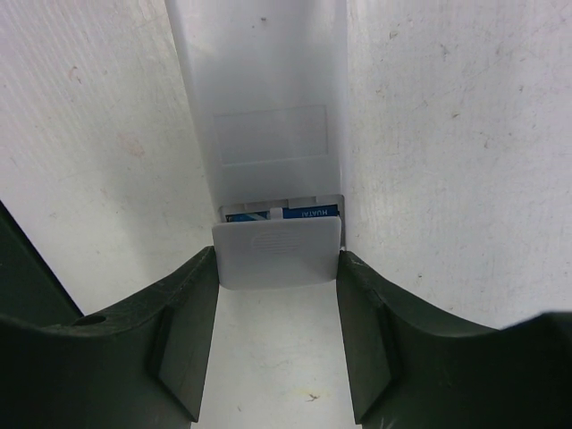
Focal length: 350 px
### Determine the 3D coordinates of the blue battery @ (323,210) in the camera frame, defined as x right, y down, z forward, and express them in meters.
(0.015, -0.001, 0.138)

